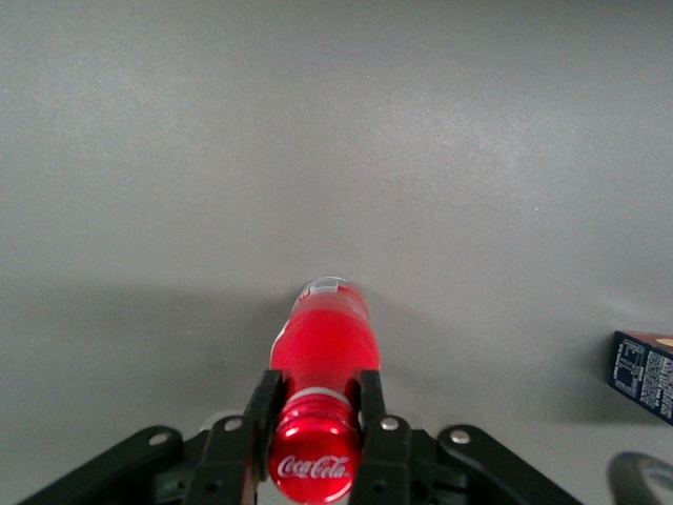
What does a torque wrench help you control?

How tightly a bolt is turned

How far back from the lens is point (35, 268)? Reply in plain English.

About 0.289 m from the camera.

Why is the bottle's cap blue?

It isn't; the cap is red

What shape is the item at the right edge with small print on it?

A rectangular box

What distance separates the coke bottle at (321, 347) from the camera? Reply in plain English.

That's 0.161 m.

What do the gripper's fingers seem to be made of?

Black plastic or metal

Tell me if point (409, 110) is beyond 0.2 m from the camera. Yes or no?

Yes.

